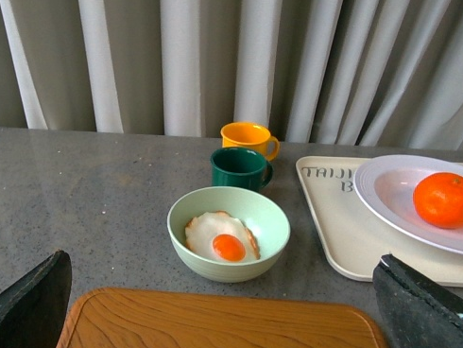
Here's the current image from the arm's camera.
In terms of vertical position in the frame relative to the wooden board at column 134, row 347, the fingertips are further up.
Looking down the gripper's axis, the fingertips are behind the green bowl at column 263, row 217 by 28 cm.
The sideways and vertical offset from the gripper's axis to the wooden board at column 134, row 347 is 5 cm left and 21 cm down.
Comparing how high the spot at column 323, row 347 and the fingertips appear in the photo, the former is lower.
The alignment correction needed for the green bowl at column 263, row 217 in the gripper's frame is 8 cm right and 18 cm down.
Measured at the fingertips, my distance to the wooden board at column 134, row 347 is 26 cm.
